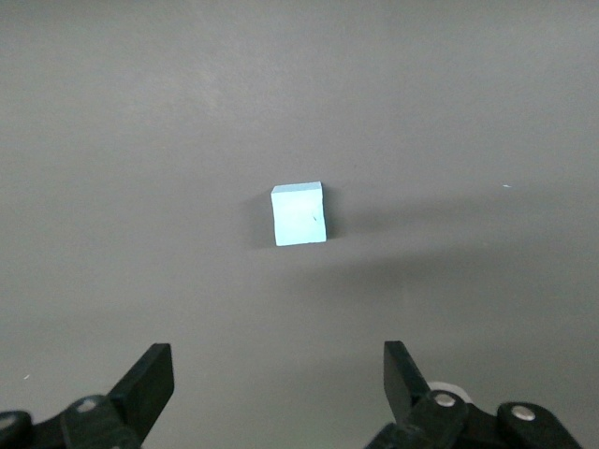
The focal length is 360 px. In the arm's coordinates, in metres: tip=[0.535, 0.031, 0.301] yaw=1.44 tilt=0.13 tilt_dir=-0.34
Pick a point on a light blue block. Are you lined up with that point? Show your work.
Light blue block: pixel (298, 210)
Going straight down, the gripper lands at: (299, 234)
Error right in the picture ≈ -0.002 m
Error up in the picture ≈ 0.028 m
Picture right, in the arm's axes = (cos(yaw), sin(yaw)) = (cos(1.44), sin(1.44)) = (0.130, 0.991)
Picture up, in the arm's axes = (-sin(yaw), cos(yaw)) = (-0.991, 0.130)
Move = error right · picture right + error up · picture up = -0.002 · (0.130, 0.991) + 0.028 · (-0.991, 0.130) = (-0.028, 0.002) m
Target = tip + move = (0.535, 0.031) + (-0.028, 0.002) = (0.507, 0.033) m
Distance to move = √((-0.028)² + 0.002²) = 0.028 m
Lined up (within 0.02 m)? 0.028 ≥ 0.02, so no
